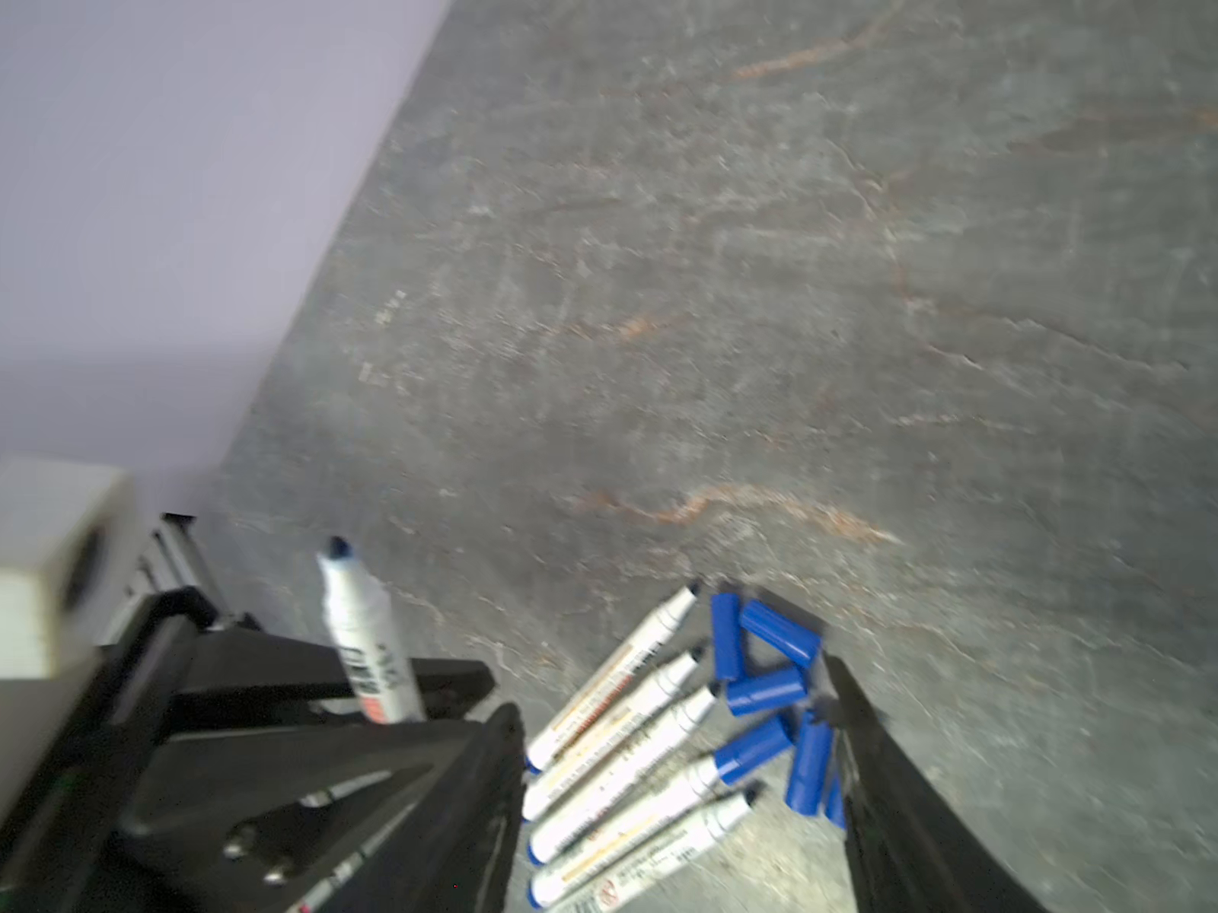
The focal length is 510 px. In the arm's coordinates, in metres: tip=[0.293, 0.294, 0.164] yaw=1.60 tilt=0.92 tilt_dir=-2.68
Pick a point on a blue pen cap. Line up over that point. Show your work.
Blue pen cap: pixel (795, 641)
Going straight down, the gripper lands at: (843, 676)
Gap right in the picture ≈ -0.016 m
Gap up in the picture ≈ 0.012 m
Picture right, in the arm's axes = (cos(yaw), sin(yaw)) = (cos(1.60), sin(1.60)) = (-0.029, 1.000)
Picture up, in the arm's axes = (-sin(yaw), cos(yaw)) = (-1.000, -0.029)
Move = gap right × picture right + gap up × picture up = -0.016 × (-0.029, 1.000) + 0.012 × (-1.000, -0.029) = (-0.012, -0.016) m
Target = tip + move = (0.293, 0.294) + (-0.012, -0.016) = (0.281, 0.278) m
Distance to move = √((-0.012)² + (-0.016)²) = 0.02000 m
Lined up to begin with (within 0.02 m)? 0.02000 ≥ 0.02, so no
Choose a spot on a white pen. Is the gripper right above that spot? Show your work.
White pen: pixel (658, 739)
Going straight down, the gripper lands at: (843, 676)
Gap right in the picture ≈ -0.083 m
Gap up in the picture ≈ -0.027 m
Picture right, in the arm's axes = (cos(yaw), sin(yaw)) = (cos(1.60), sin(1.60)) = (-0.029, 1.000)
Picture up, in the arm's axes = (-sin(yaw), cos(yaw)) = (-1.000, -0.029)
Move = gap right × picture right + gap up × picture up = -0.083 × (-0.029, 1.000) + (-0.027) × (-1.000, -0.029) = (0.029, -0.082) m
Target = tip + move = (0.293, 0.294) + (0.029, -0.082) = (0.322, 0.212) m
Distance to move = √(0.029² + (-0.082)²) = 0.087 m
Lined up (within 0.02 m)? 0.087 ≥ 0.02, so no
